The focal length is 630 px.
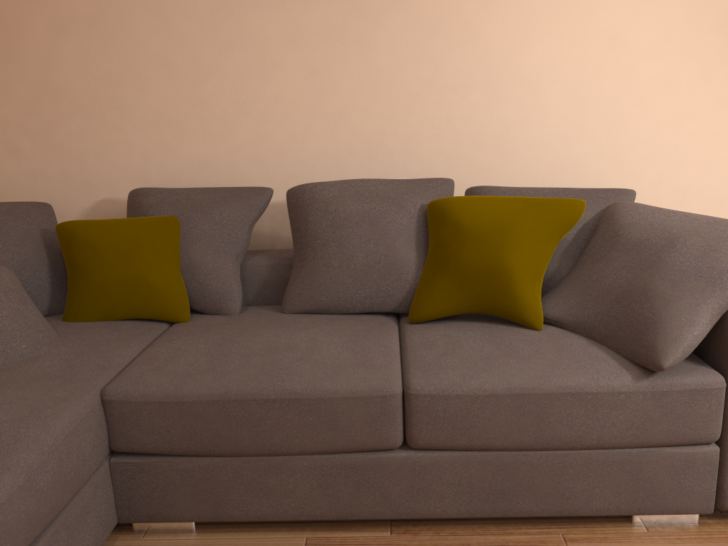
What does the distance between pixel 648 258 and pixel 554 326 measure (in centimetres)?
42

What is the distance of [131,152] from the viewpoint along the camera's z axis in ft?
10.9

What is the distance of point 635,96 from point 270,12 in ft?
6.14

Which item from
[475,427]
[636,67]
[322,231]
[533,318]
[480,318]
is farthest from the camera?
[636,67]

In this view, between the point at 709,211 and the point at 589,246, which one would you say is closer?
the point at 589,246

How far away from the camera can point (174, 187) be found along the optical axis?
3.35 meters

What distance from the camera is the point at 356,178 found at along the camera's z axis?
3308 millimetres

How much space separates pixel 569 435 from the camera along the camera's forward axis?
6.66 feet

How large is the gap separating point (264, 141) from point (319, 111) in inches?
12.9

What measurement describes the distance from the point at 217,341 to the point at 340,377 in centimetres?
58

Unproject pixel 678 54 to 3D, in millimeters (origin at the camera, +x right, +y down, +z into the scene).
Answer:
(1553, -1080, 3113)

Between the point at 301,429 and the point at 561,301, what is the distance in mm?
1081

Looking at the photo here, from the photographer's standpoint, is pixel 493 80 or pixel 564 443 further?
pixel 493 80

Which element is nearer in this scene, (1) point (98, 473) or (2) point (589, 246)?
(1) point (98, 473)

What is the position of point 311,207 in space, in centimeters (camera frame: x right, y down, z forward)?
(-23, -29, 279)

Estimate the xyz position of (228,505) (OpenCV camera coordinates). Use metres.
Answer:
(-0.46, 0.79, 2.14)

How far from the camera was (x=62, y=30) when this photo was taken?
3.18 meters

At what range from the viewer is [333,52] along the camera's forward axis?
3164 mm

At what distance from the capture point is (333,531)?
217 centimetres

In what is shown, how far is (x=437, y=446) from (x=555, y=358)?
50cm

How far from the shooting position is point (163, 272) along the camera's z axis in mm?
2756

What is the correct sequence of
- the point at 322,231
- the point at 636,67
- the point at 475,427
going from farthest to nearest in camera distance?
the point at 636,67
the point at 322,231
the point at 475,427

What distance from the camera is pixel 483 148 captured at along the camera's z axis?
3.25m
